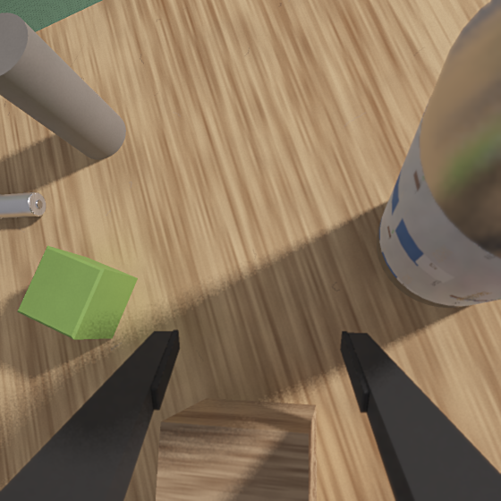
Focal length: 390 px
(1) You're trying to reach the block at pixel (77, 295). Move left or right?
Solution: My answer: left.
(2) How far does the hand need to go straight ahead to be even with the spot at pixel (34, 185)? No need to be exact.
Solution: 0.11 m forward.
(3) Before grasping the cylinder, does the gripper need to go left? Return a boolean.
Solution: true
(4) How far off is the battery from the fingertips in each gripper direction? No need to be exact.
Solution: Roughly 0.14 m left, 0.03 m up and 0.09 m forward.
(5) how much the gripper must go left-right, up-down and front-back for touching the spot at pixel (233, 169)? No need to be exact.
Solution: About 0.01 m left, 0.05 m up and 0.09 m forward.
